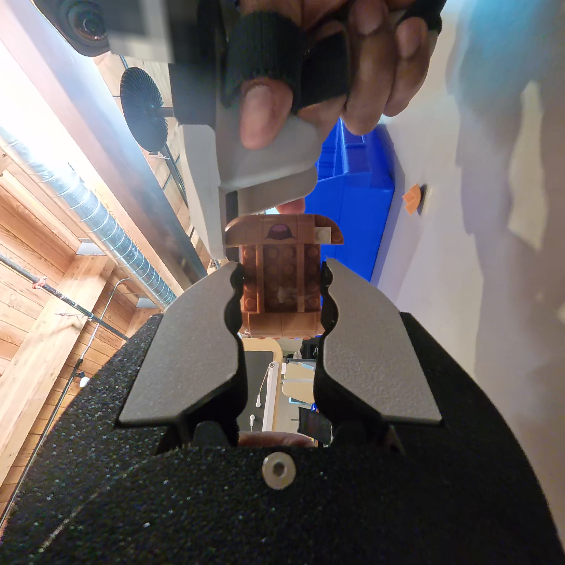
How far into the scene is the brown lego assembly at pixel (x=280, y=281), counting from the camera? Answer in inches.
roughly 5.2in
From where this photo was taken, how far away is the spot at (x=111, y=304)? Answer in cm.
roughly 353.7cm
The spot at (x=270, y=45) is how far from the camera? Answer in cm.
roughly 9.9cm
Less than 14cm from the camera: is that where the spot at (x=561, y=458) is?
yes
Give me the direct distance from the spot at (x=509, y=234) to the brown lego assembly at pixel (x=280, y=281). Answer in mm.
roughly 95mm
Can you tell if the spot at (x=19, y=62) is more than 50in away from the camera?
yes
